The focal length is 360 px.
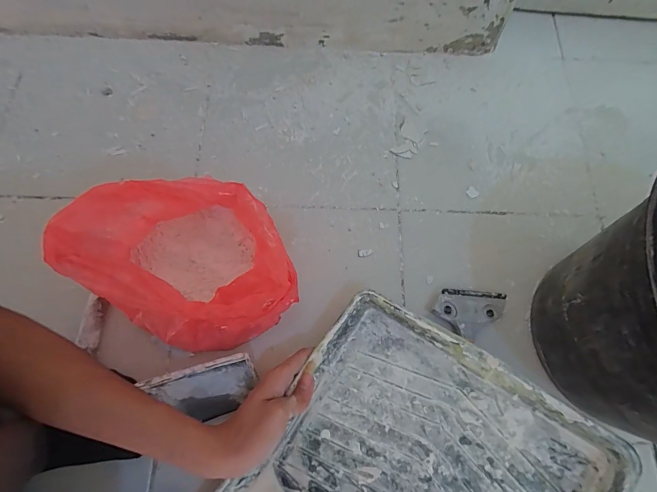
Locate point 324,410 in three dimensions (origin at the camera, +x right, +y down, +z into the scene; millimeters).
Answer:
(-4, 181, 396)

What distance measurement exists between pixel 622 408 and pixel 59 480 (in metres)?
0.589

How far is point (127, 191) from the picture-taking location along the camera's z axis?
38.7 cm

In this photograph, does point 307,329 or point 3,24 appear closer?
point 307,329

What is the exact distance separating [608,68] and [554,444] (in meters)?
0.655

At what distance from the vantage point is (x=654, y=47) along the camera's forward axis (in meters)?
0.658

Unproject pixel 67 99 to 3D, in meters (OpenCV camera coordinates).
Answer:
(-0.409, -0.230, 0.564)

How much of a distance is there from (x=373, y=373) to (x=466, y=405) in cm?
9.8

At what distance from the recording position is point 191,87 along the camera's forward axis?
58.1 centimetres

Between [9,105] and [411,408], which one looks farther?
[9,105]

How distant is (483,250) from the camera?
0.514 metres

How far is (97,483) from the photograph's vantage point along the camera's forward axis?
1.308 ft

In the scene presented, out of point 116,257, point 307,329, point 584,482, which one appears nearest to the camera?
point 584,482

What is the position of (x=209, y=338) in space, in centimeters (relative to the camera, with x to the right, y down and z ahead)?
(-14.3, 11.2, 43.3)

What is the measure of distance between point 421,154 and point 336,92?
0.564 feet

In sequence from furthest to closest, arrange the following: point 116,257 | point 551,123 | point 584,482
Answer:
point 551,123
point 116,257
point 584,482

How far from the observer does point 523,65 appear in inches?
24.46

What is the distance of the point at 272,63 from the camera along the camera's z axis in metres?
0.600

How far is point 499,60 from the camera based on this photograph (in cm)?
62.1

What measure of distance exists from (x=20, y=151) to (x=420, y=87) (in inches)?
24.62

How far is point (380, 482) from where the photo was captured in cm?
35.4

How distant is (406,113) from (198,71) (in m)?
0.348

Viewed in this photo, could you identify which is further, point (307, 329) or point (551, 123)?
point (551, 123)
